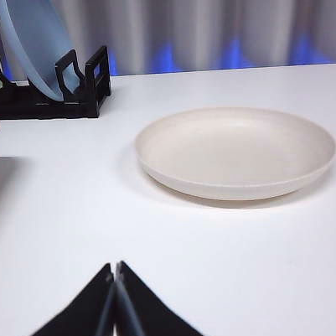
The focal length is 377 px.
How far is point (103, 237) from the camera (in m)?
0.325
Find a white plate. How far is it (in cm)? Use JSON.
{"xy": [235, 152], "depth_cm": 42.2}
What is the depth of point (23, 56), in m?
0.508
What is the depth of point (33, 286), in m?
0.282
